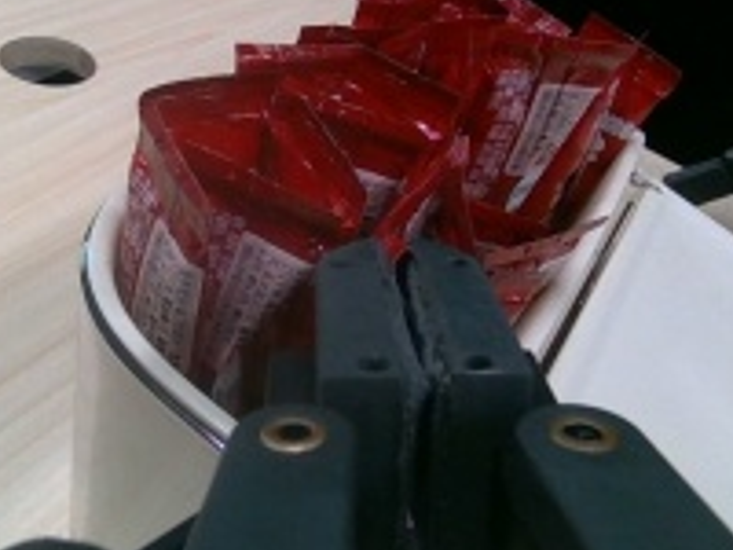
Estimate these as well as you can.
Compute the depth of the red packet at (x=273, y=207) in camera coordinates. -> I'd estimate 12.3 centimetres.
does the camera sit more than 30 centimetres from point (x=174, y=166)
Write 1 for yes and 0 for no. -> 0
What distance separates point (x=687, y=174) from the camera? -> I'd say 46.9 centimetres.
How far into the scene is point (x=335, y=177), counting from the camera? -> Point (x=335, y=177) sits about 13.1 centimetres away.
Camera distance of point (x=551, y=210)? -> The camera is 20.4 centimetres from point (x=551, y=210).
